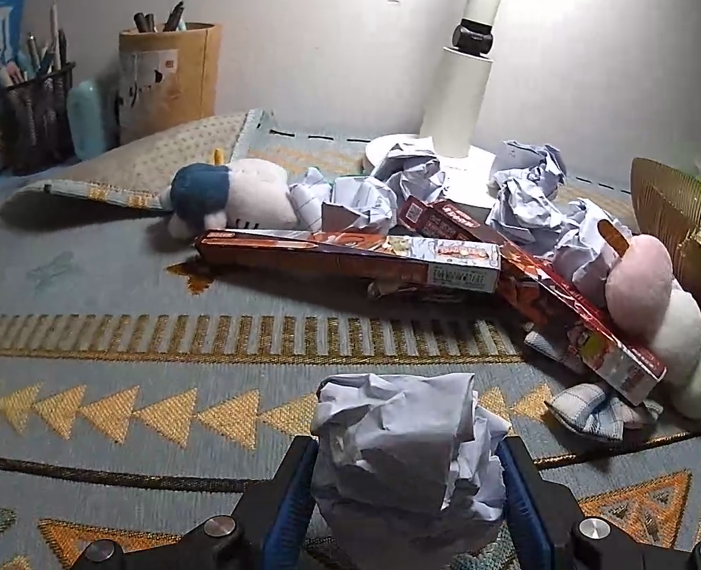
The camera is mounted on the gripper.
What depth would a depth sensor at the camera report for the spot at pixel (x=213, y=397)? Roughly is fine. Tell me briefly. The depth of the spot at pixel (x=213, y=397) is 6 inches.
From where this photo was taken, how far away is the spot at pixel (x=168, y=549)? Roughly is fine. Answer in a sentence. Relative to the camera, the spot at pixel (x=168, y=549) sits at a depth of 3 inches.
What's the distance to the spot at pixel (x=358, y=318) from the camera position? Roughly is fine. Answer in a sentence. The spot at pixel (x=358, y=318) lies at roughly 8 inches from the camera.
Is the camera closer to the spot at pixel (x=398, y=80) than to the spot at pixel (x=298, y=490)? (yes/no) no
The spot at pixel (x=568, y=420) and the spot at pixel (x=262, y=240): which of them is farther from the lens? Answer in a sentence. Of the spot at pixel (x=568, y=420) and the spot at pixel (x=262, y=240), the one with the larger depth is the spot at pixel (x=262, y=240).
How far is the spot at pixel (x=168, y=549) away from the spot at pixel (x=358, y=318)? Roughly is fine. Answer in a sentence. A straight line from the spot at pixel (x=168, y=549) to the spot at pixel (x=358, y=318) would be 6 inches long.
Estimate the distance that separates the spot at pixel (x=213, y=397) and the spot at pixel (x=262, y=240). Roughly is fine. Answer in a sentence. Measured point to point, the spot at pixel (x=213, y=397) and the spot at pixel (x=262, y=240) are 3 inches apart.
